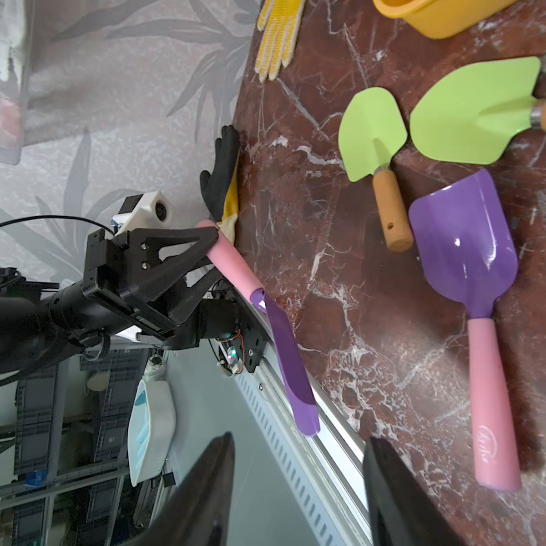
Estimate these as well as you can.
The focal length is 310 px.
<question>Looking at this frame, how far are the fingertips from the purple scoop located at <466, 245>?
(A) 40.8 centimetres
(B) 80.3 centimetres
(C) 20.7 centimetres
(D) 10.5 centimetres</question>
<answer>C</answer>
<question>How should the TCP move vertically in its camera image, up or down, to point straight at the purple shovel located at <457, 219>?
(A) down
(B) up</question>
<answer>B</answer>
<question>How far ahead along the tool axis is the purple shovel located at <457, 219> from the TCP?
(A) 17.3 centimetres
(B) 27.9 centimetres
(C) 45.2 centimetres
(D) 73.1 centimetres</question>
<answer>A</answer>
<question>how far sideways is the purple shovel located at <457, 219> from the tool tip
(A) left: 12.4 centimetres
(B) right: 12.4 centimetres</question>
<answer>B</answer>
